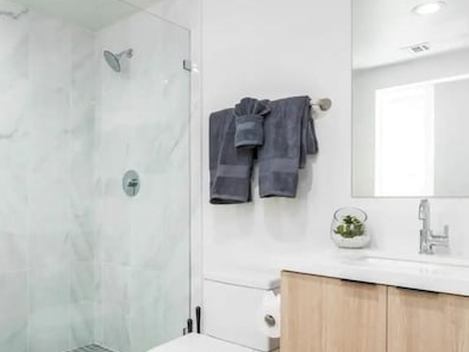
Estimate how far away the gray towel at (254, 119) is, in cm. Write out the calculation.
Edge pixels: (251, 97), (251, 147)
Physical span ≈ 22.2 cm
Span in pixels = 147 - 97 = 50 px
Focal length ≈ 420 px
Depth = focal length * physical span / span in pixels = 420 * 22.2 / 50 = 186.5 cm
